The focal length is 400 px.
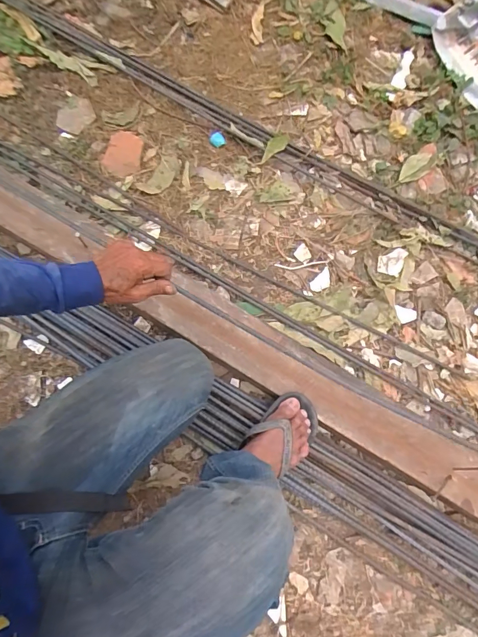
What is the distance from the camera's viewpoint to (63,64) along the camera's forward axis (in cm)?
92.2

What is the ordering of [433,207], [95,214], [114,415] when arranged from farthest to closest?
[433,207], [95,214], [114,415]

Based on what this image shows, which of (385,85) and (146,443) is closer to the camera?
(146,443)

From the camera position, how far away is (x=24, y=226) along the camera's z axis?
78.7 centimetres

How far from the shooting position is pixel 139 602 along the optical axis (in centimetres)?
30.9

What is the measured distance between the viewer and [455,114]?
0.99 meters

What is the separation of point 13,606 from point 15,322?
1.917ft

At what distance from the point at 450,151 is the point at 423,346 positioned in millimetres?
495

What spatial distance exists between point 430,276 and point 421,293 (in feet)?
0.15

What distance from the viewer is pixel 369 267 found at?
0.93 meters

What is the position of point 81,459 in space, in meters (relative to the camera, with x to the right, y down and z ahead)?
(-0.205, 0.184, 0.527)

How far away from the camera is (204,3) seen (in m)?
0.97

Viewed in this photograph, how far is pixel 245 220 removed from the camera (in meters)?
0.92

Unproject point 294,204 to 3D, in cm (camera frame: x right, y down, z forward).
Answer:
(13.0, -26.6, 94.0)

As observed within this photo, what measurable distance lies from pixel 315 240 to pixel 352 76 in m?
0.43

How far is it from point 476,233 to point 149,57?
2.900ft

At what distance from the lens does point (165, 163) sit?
3.065 feet

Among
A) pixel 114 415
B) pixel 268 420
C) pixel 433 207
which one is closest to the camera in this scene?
pixel 114 415

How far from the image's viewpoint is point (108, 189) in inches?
35.64

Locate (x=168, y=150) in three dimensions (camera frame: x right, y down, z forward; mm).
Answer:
(-165, -396, 949)

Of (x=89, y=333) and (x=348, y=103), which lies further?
(x=348, y=103)

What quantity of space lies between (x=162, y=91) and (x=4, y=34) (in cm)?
37.5

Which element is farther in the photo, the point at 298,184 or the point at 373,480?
the point at 298,184
